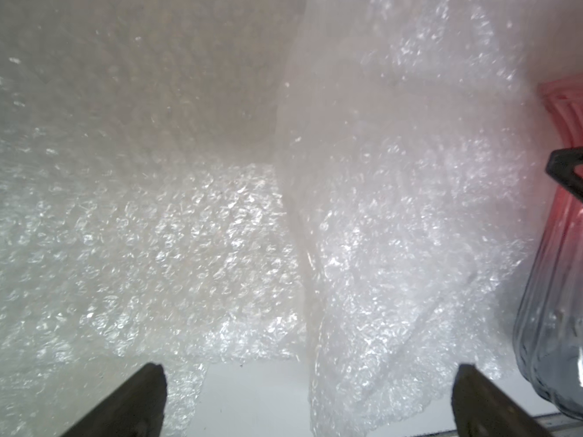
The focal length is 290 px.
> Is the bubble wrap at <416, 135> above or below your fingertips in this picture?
above
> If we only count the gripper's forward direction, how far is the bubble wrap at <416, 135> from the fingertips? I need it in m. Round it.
around 0.15 m
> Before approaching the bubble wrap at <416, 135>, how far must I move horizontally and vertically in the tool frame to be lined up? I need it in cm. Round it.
right by 8 cm, up by 4 cm
